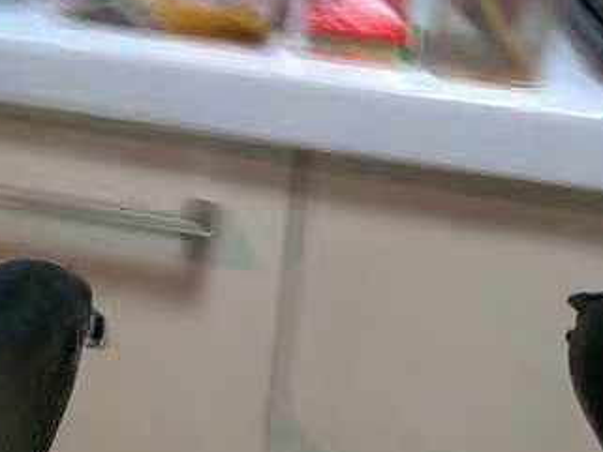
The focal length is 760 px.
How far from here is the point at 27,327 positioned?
0.080 meters

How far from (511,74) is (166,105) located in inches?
6.51

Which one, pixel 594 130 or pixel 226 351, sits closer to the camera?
pixel 594 130

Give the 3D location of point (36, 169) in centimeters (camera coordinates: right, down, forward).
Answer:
(-14.4, -3.1, 40.8)

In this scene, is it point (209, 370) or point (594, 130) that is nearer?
point (594, 130)

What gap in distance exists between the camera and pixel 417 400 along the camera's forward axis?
441 mm

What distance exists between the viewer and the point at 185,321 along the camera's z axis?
17.43 inches

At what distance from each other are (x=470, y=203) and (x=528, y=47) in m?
0.077

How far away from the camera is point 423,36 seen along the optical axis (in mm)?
374

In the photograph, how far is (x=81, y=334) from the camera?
0.104 m

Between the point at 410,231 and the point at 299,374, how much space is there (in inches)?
4.59

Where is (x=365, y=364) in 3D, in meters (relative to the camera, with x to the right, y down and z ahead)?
(0.035, 0.079, 0.437)

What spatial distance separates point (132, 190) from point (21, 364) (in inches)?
13.20

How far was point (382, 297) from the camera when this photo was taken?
1.354 feet

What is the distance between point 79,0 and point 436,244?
222 millimetres

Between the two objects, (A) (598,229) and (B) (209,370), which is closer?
(A) (598,229)

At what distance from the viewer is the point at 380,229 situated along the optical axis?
39.3 cm

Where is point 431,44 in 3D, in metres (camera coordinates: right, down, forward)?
(0.062, -0.088, 0.370)

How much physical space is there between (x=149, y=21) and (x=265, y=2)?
6.0 centimetres

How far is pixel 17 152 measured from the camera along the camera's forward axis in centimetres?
40.5

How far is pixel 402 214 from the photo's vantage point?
387 mm
